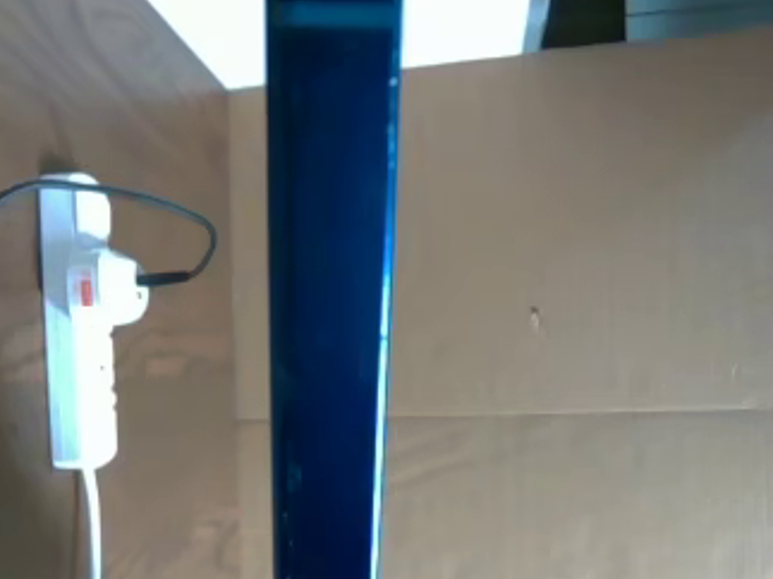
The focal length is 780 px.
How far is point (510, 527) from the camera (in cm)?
91.1
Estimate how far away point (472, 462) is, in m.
0.919
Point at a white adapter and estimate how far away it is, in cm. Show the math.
Pixel: (94, 293)
Edge pixels: (90, 192), (102, 462)
Apparent size = sqrt((102 - 90)^2 + (462 - 192)^2) = 270 px
Physical size ≈ 19.4 cm
Distance = focal length * physical size / apparent size = 780 * 19.4 / 270 = 56.0 cm
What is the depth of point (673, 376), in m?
0.859
